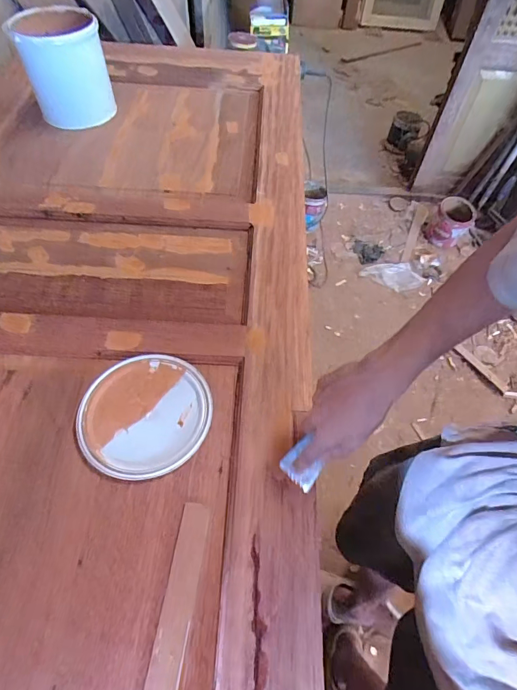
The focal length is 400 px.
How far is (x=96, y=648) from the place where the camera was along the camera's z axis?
425 mm

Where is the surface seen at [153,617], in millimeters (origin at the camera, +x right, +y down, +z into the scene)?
(-111, 288, 439)

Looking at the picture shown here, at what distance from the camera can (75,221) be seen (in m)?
0.778

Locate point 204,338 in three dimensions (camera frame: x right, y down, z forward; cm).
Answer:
(-8.5, -1.1, 62.6)

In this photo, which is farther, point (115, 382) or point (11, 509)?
point (115, 382)

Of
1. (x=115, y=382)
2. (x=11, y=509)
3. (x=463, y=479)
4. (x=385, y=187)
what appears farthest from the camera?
(x=385, y=187)

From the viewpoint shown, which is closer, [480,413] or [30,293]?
[30,293]

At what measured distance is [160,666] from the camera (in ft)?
1.383

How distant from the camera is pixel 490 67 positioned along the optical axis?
1760 millimetres

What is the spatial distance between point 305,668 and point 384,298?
1633mm

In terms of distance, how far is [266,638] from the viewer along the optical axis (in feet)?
1.412

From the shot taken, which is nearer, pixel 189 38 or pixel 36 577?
pixel 36 577

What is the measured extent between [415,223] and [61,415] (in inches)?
84.21

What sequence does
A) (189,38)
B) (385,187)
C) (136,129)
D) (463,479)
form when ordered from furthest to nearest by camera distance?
(385,187) → (189,38) → (136,129) → (463,479)

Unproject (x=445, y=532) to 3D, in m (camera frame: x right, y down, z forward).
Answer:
(0.207, 0.205, 0.453)

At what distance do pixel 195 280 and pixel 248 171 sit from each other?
33.9 cm

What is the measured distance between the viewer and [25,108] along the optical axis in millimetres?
912

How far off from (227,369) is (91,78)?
0.800 meters

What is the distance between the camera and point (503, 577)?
375mm

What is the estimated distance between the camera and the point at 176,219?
78.2 cm

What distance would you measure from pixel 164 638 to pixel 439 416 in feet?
4.570

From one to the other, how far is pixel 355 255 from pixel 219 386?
1.625 meters

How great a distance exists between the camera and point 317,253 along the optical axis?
2.004m
